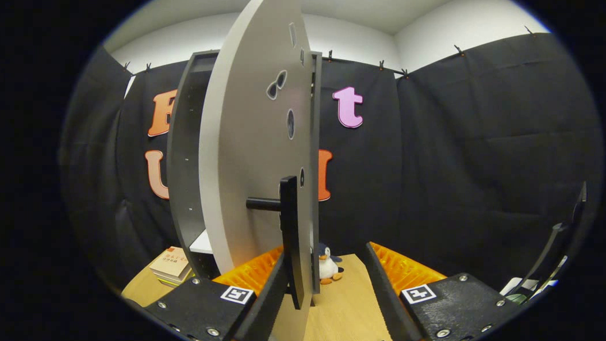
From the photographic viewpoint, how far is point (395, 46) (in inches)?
50.44

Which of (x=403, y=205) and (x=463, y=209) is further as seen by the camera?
(x=403, y=205)

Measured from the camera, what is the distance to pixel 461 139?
2.132 ft

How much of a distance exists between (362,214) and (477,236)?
634 mm

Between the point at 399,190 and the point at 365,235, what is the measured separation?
0.356m

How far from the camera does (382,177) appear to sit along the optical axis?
0.956 m

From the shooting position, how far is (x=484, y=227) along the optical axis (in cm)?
50.4

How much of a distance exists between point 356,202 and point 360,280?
18.40 inches

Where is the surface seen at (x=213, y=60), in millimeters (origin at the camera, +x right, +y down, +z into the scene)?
(-252, -323, 373)

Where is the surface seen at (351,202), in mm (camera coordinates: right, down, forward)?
(250, 194, 947)

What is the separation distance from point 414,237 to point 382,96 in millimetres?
972

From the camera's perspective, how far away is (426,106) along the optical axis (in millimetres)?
831

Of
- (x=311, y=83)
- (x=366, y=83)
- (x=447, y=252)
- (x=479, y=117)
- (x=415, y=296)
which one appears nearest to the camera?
(x=415, y=296)

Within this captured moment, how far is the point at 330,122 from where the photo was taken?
0.930m

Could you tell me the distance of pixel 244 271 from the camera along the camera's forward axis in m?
0.112

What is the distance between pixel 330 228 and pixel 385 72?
3.700 ft

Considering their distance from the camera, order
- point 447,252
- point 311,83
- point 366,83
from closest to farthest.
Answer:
1. point 311,83
2. point 447,252
3. point 366,83

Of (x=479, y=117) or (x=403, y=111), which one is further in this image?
(x=403, y=111)

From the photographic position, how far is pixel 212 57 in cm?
36.9

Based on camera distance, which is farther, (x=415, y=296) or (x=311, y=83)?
(x=311, y=83)

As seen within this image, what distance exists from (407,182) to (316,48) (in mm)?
1265

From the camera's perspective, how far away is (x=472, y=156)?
0.600m

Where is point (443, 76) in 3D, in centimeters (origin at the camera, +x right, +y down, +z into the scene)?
(74.2, -60.2, 69.6)
